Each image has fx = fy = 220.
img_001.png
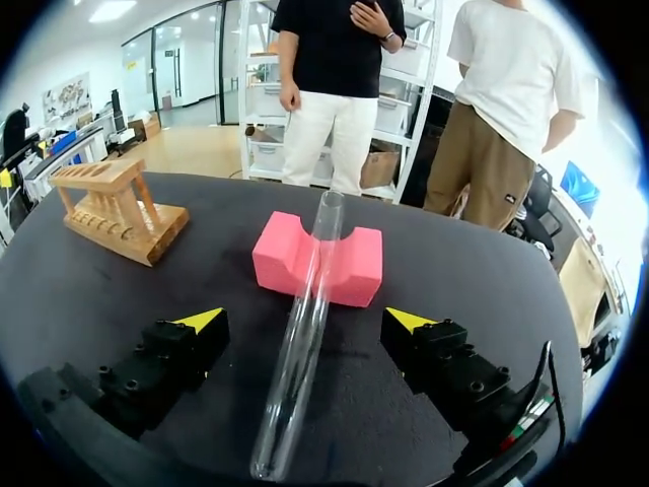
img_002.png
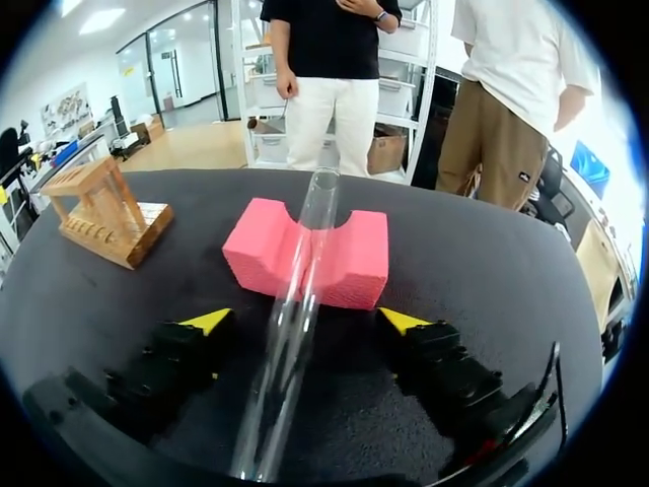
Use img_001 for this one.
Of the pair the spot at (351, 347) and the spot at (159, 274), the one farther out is the spot at (159, 274).
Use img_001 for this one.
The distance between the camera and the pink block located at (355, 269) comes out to 12.2 centimeters.
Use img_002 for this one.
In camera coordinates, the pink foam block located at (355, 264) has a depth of 9.3 centimeters.
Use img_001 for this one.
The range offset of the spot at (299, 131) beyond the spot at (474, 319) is 70.7 centimeters.
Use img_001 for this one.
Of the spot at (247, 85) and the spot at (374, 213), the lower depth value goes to the spot at (374, 213).
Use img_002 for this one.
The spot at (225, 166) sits 182.0 centimeters from the camera.
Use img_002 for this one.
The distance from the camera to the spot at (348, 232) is 10.7 centimeters.
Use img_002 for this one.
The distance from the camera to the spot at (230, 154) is 199.8 centimeters.
